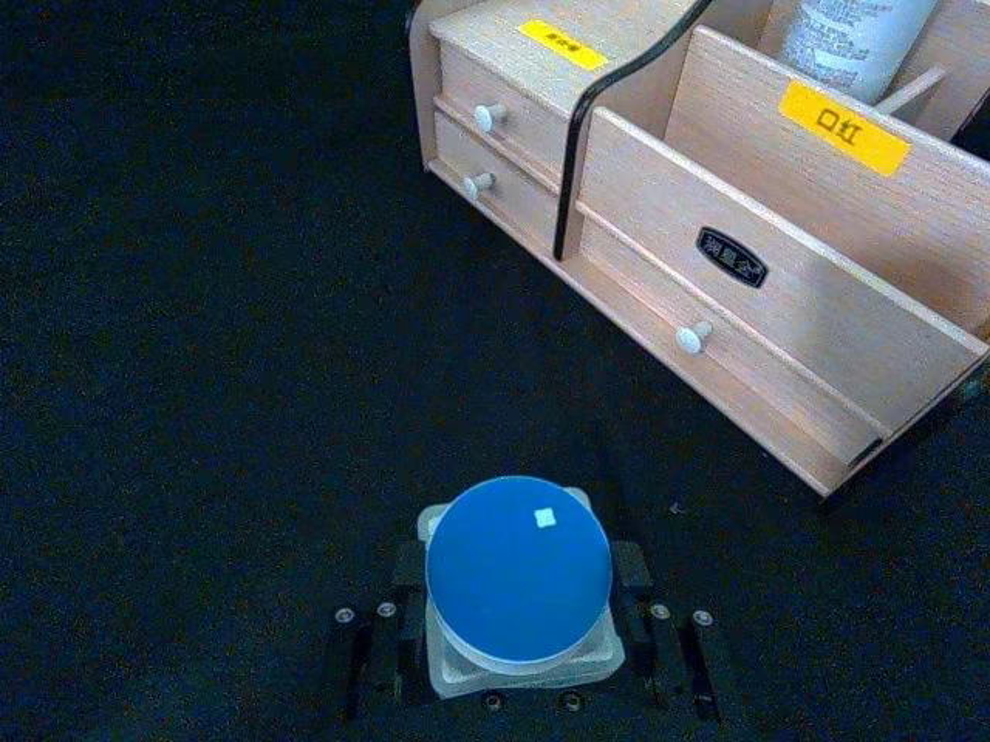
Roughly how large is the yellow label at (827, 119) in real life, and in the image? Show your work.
Real span ~ 5.0 cm
Edges: (785, 94), (901, 163)
Span in the image = sqrt((901 - 785)**2 + (163 - 94)**2) = 135 px
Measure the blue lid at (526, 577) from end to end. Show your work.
Real span ~ 4.5 cm
Edges: (453, 503), (585, 636)
Span in the image = sqrt((585 - 453)**2 + (636 - 503)**2) = 187 px
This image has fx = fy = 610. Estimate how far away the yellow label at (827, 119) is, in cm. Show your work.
Distance from the camera = focal length * real span / span in the image = 610 * 5.0 / 135 = 22.6 cm
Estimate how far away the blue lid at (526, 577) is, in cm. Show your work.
Distance from the camera = focal length * real span / span in the image = 610 * 4.5 / 187 = 14.7 cm
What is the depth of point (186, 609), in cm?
21.8
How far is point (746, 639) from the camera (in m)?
0.214
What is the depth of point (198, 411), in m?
0.265
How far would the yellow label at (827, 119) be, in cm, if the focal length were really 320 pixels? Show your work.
Distance from the camera = focal length * real span / span in the image = 320 * 5.0 / 135 = 11.9 cm
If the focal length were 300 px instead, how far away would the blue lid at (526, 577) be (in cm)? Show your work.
Distance from the camera = focal length * real span / span in the image = 300 * 4.5 / 187 = 7.2 cm
